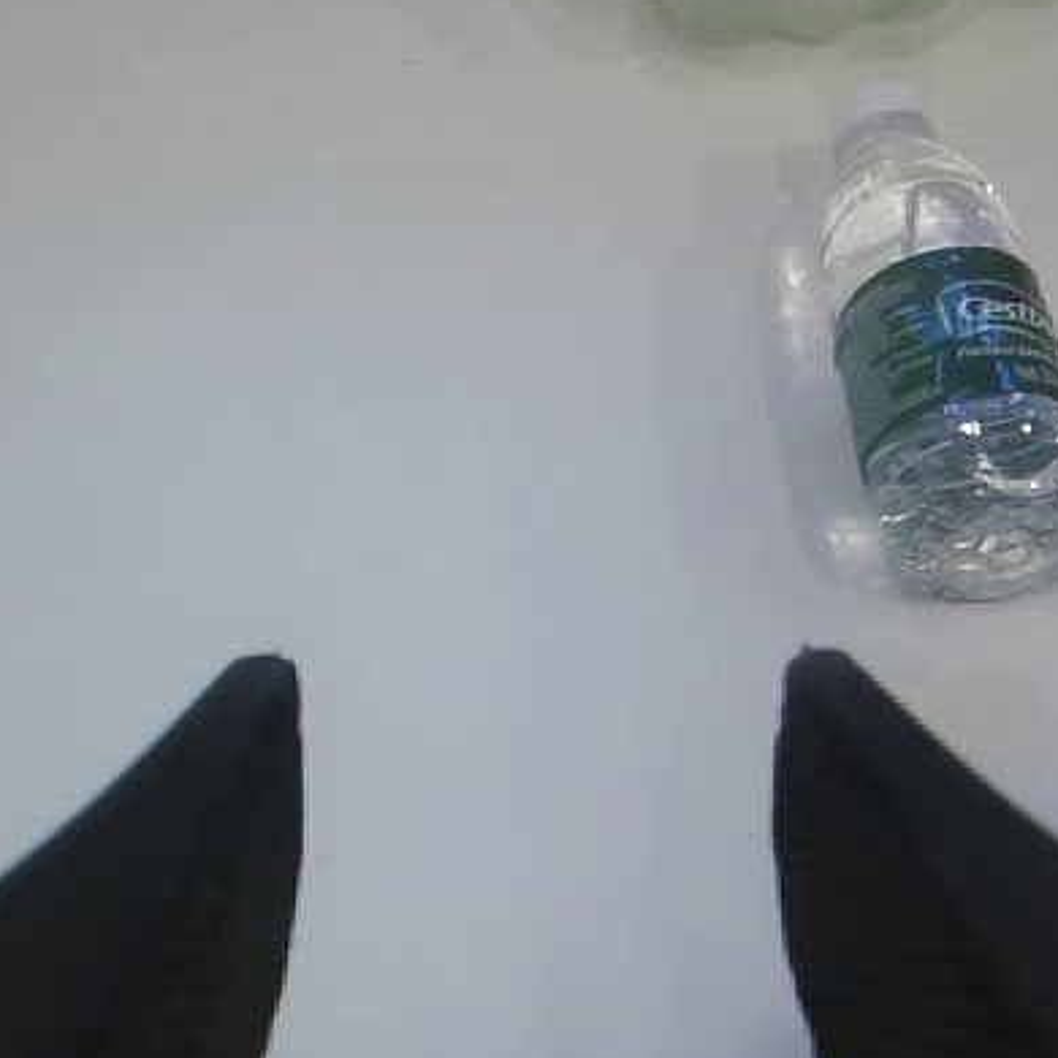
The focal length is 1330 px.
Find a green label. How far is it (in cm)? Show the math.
Pixel: (948, 326)
Opposite edges: (843, 373), (1049, 315)
Apparent span = √((1049 − 843)² + (373 − 315)²) = 214 px
Physical span ≈ 5.7 cm
Distance = focal length × physical span / apparent span = 1330 × 5.7 / 214 = 35.4 cm
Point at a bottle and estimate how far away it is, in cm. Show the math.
Pixel: (983, 462)
Opposite edges: (843, 373), (1044, 306)
Apparent span = √((1044 − 843)² + (373 − 306)²) = 212 px
Physical span ≈ 5.6 cm
Distance = focal length × physical span / apparent span = 1330 × 5.6 / 212 = 35.1 cm
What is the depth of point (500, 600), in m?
0.385
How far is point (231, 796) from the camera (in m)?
0.096
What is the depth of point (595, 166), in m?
0.495
